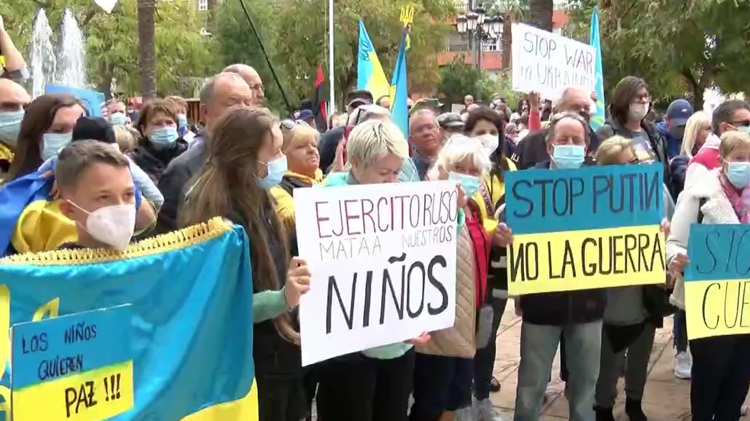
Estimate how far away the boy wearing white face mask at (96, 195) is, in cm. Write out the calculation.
Opposite edges: (95, 140), (95, 248)
Real size ≈ 33.6 cm
Apparent size = 248 − 140 = 108 px
Focal length ≈ 820 px
Depth = focal length × real size / apparent size = 820 × 33.6 / 108 = 255.1 cm
